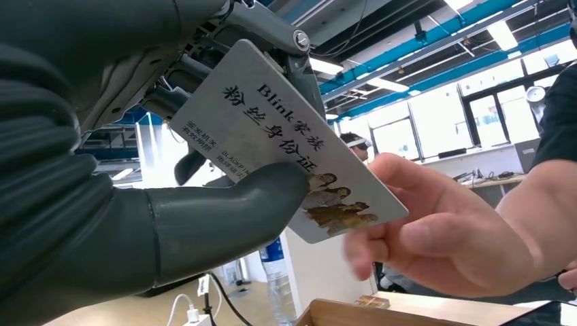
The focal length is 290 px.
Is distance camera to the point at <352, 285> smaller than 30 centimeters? No
